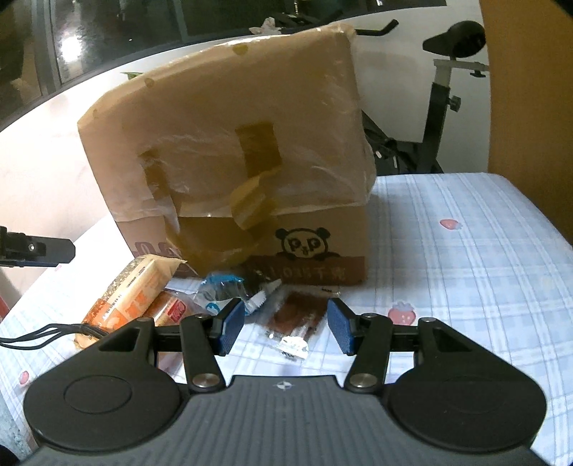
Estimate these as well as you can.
<question>What is the true 3D distance from the brown snack at x=294, y=319 to the tall brown cardboard box at x=229, y=151?</question>
<answer>The distance is about 151 millimeters.</answer>
<question>How far apart, point to point, are the spot at pixel x=296, y=242 and the spot at pixel x=190, y=222?</question>
<answer>Approximately 100 millimeters.</answer>
<question>Of the two, the spot at pixel x=99, y=66 and the brown snack at x=294, y=319, which one is farther back?</question>
<answer>The spot at pixel x=99, y=66 is the farther one.</answer>
<question>Depth estimate for the tall brown cardboard box at x=229, y=151, please.</question>
<answer>196 millimeters, roughly.</answer>
